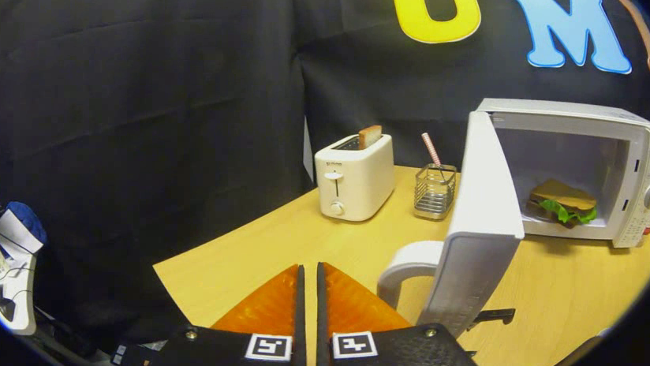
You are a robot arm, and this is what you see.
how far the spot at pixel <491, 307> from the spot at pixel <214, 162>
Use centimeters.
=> The real-world distance between the spot at pixel <491, 307> and the spot at pixel <214, 162> is approximately 87.1 cm.
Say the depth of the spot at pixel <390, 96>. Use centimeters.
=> Seen from the camera, the spot at pixel <390, 96> lies at a depth of 81.1 cm.
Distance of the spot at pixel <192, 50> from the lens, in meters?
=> The distance from the camera to the spot at pixel <192, 50> is 0.666 m.
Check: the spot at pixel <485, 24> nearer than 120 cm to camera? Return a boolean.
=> True
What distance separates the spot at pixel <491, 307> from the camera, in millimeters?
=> The spot at pixel <491, 307> has a depth from the camera of 251 mm.
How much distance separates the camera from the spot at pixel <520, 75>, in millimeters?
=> The distance from the camera to the spot at pixel <520, 75> is 495 mm.
